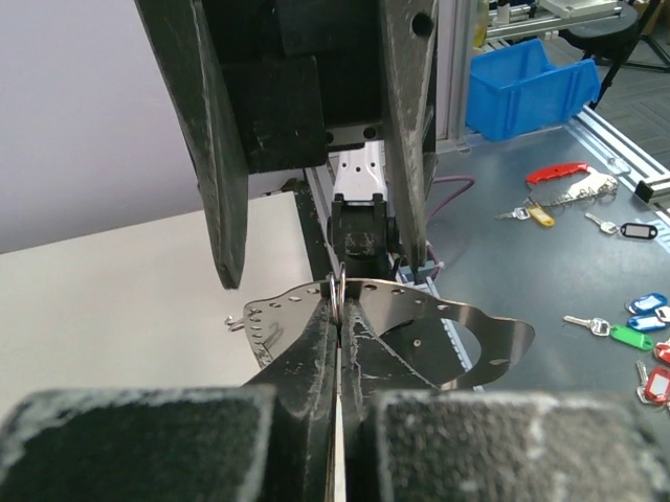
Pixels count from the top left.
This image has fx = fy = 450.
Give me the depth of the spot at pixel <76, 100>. Somewhere near 70.6 centimetres.
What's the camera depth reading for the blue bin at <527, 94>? It's about 78.9 centimetres away.
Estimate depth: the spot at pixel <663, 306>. It's roughly 55.3 centimetres from the lens.
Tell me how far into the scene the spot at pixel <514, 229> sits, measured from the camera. That's 68.5 centimetres.
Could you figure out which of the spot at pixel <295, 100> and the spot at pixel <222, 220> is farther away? The spot at pixel <295, 100>, I'd say.
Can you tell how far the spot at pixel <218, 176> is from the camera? Its depth is about 14.6 centimetres.
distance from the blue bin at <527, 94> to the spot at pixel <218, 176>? Close to 78.9 centimetres.
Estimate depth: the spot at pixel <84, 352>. Approximately 62.5 centimetres.
